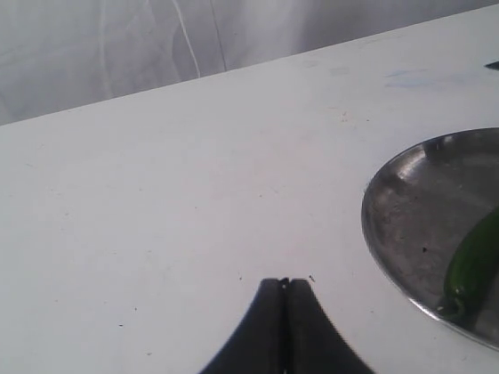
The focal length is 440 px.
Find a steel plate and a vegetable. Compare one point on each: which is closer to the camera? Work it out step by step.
Steel plate: pixel (425, 199), depth: about 37.5 cm
Vegetable: pixel (472, 266), depth: about 29.4 cm
Comparison: 29.4 < 37.5
Closer to the camera: vegetable
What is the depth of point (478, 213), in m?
0.35
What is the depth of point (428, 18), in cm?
83.2
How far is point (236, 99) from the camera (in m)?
0.64
